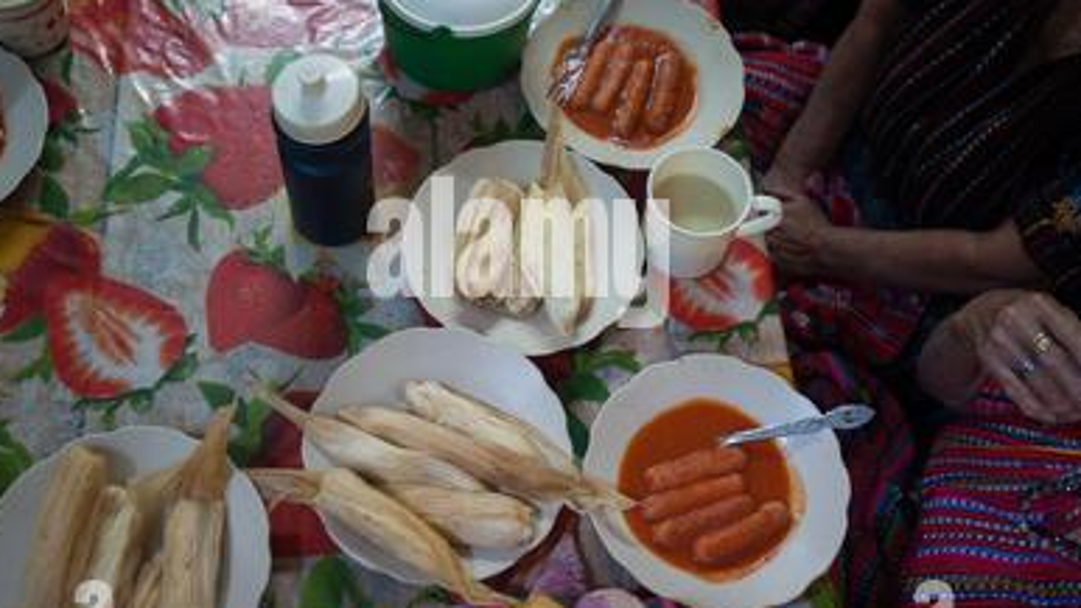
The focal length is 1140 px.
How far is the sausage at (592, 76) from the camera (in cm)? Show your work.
Opposite edges: (611, 36), (577, 106)
Real size parallel to the image plane ≈ 9.5 cm
Size in the image = sqrt((611 - 577)^2 + (106 - 36)^2) = 78 px
Distance = focal length * real size / size in the image = 1140 * 9.5 / 78 = 138.8 cm
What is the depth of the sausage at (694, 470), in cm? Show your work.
Opposite edges: (644, 482), (744, 454)
Real size parallel to the image plane ≈ 10.7 cm
Size in the image = sqrt((744 - 644)^2 + (482 - 454)^2) = 104 px
Distance = focal length * real size / size in the image = 1140 * 10.7 / 104 = 117.3 cm
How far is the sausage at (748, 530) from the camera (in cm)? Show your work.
Opposite edges: (695, 560), (791, 512)
Real size parallel to the image plane ≈ 10.7 cm
Size in the image = sqrt((791 - 695)^2 + (560 - 512)^2) = 107 px
Distance = focal length * real size / size in the image = 1140 * 10.7 / 107 = 114.0 cm
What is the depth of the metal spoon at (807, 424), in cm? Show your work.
Opposite edges: (722, 438), (874, 417)
Real size parallel to the image plane ≈ 15.9 cm
Size in the image = sqrt((874 - 722)^2 + (438 - 417)^2) = 153 px
Distance = focal length * real size / size in the image = 1140 * 15.9 / 153 = 118.5 cm
